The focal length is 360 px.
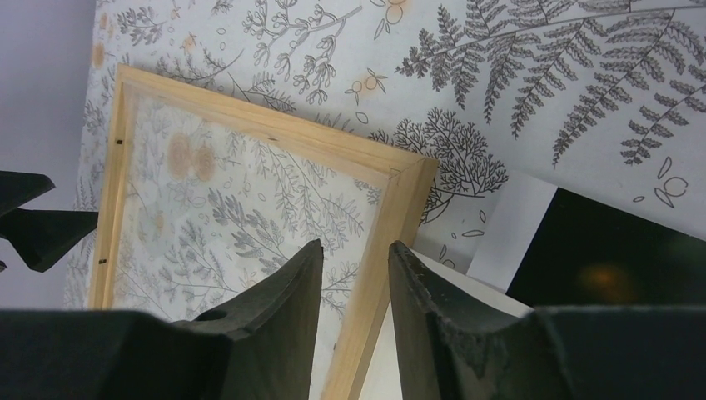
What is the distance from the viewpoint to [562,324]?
0.032m

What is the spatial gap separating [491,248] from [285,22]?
178 millimetres

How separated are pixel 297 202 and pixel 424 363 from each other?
15.7cm

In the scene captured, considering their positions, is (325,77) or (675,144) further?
(325,77)

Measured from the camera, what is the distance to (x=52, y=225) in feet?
1.191

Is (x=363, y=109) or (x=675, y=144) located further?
(x=363, y=109)

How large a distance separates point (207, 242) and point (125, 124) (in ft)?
0.573

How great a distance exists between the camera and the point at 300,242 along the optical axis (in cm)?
21.3

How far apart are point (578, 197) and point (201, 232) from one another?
25.2cm

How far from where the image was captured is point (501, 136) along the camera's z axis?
0.144 m

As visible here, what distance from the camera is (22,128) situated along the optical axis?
438 mm

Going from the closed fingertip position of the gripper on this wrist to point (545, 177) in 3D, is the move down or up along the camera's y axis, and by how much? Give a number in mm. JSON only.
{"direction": "up", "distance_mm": 28}

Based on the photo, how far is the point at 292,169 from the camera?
216mm

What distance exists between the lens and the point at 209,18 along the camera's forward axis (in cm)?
26.9

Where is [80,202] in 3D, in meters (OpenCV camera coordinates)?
(-0.350, -0.002, 0.451)

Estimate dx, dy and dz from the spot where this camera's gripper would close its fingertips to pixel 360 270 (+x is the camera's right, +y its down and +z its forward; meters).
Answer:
(0.003, 0.014, 0.029)

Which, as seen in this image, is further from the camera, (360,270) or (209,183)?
(209,183)

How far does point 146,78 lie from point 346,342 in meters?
0.278

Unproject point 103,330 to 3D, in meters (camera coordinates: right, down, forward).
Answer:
(-0.023, 0.012, 0.033)

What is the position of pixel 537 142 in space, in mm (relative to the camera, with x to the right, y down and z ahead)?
(69, -24, 136)

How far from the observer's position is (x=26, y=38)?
0.416 meters

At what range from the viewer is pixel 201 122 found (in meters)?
0.276

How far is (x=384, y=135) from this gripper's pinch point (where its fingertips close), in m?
0.061

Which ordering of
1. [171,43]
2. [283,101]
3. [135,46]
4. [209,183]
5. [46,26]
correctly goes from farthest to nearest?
1. [46,26]
2. [135,46]
3. [171,43]
4. [209,183]
5. [283,101]

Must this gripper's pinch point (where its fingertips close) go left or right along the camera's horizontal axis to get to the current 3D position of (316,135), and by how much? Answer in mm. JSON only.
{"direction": "left", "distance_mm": 19}

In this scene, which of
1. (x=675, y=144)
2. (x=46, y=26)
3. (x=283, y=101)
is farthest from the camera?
(x=46, y=26)

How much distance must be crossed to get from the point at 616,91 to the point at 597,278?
0.210ft
